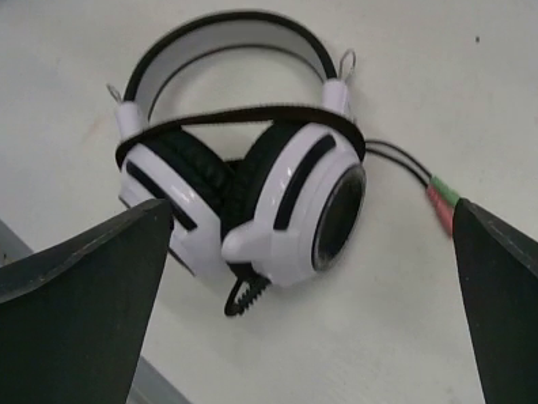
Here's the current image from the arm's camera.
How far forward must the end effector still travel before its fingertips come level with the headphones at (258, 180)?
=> 83 millimeters
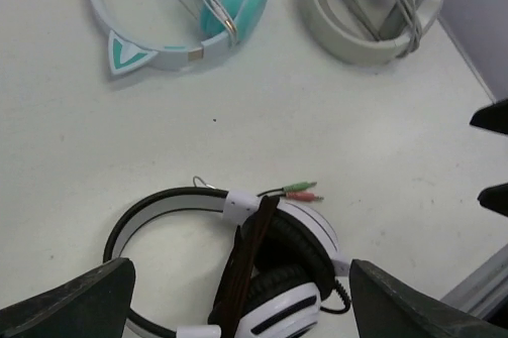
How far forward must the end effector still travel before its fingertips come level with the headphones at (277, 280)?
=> 82 millimeters
